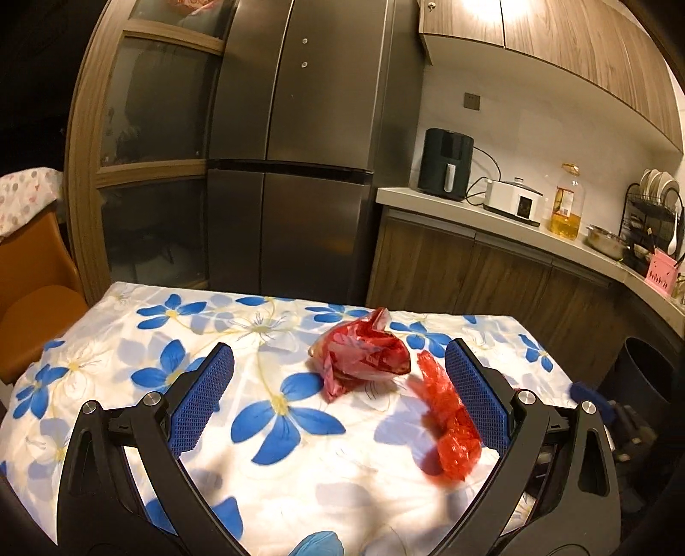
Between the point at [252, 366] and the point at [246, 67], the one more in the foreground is the point at [252, 366].
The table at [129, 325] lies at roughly 24.6 cm from the camera.
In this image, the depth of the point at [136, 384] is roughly 17.5 cm.
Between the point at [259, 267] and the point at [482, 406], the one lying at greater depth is the point at [259, 267].
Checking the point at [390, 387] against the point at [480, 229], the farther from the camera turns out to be the point at [480, 229].
